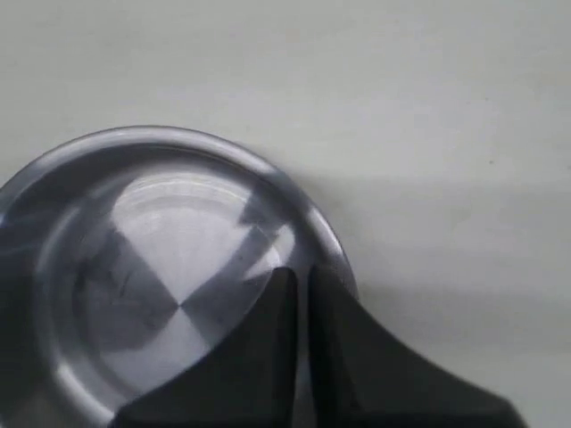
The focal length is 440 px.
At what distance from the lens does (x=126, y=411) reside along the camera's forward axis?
5.5 centimetres

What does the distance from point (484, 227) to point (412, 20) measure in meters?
0.113

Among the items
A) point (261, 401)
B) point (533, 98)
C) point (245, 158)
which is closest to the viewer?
point (261, 401)

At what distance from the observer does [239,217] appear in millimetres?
231

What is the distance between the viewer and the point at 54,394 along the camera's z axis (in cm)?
22.8

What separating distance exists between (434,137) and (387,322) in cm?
10.0

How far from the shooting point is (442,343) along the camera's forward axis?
23.2 cm

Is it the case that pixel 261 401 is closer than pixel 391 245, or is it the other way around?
pixel 261 401

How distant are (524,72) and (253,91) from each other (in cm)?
13.8

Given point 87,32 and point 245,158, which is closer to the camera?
point 245,158

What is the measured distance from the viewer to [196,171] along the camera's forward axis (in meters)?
0.228

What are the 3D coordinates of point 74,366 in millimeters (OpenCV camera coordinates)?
(-111, 91, 235)

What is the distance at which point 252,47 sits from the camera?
9.04 inches

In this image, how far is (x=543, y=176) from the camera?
22.7 centimetres

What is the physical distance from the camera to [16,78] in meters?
0.235

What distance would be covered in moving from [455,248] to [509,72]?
0.094 m

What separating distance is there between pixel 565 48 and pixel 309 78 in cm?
13.0

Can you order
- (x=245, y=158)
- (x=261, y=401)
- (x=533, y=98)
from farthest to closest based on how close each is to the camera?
(x=533, y=98), (x=245, y=158), (x=261, y=401)

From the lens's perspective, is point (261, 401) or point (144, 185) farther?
point (144, 185)

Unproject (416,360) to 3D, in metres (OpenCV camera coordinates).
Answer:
(0.021, 0.026, 0.070)

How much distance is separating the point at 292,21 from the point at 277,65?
0.023m

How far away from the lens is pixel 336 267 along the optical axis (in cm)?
19.0

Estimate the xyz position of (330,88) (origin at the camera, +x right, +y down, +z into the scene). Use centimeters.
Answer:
(2.4, -5.6, 22.9)
